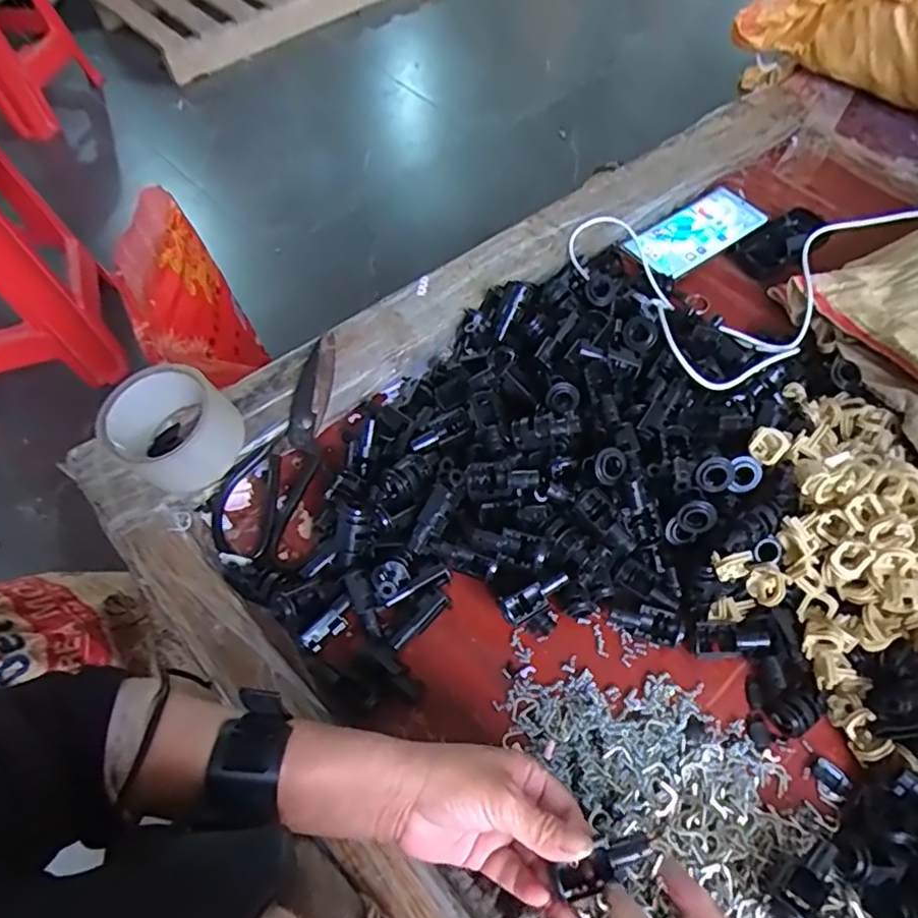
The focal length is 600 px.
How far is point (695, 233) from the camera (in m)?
0.652
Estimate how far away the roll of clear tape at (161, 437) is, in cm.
45.9
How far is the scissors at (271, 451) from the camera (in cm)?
47.7
